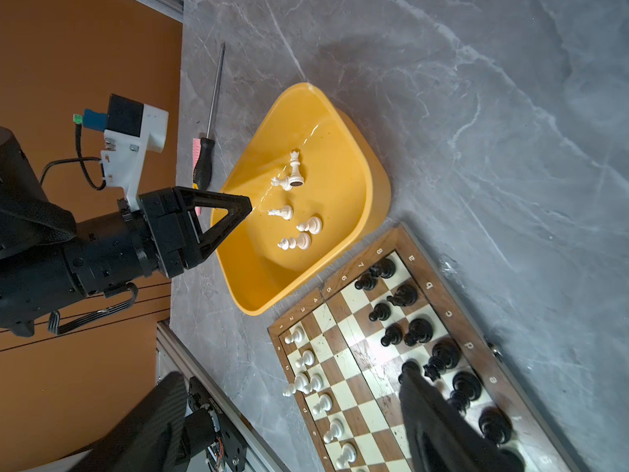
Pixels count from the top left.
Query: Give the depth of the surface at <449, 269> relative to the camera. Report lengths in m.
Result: ~0.246 m
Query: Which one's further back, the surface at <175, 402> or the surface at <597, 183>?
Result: the surface at <597, 183>
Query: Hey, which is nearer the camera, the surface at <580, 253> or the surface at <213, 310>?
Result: the surface at <580, 253>
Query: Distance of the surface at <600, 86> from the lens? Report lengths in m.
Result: ~0.189 m
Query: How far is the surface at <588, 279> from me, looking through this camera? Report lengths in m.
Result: ~0.198 m
